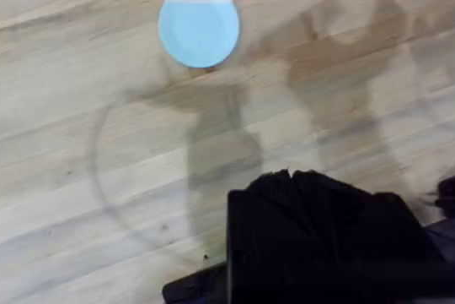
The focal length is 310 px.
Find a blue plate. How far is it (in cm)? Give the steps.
Location: (199, 31)
Edges: (159, 32), (238, 36)
Size in the image = sqrt((238 - 159)^2 + (36 - 32)^2) = 79 px
Actual size ≈ 11.3 cm
Depth = focal length * actual size / size in the image = 310 * 11.3 / 79 = 44.3 cm
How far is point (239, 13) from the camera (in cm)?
45.1
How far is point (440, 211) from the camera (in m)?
0.54
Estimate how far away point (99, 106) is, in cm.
44.2
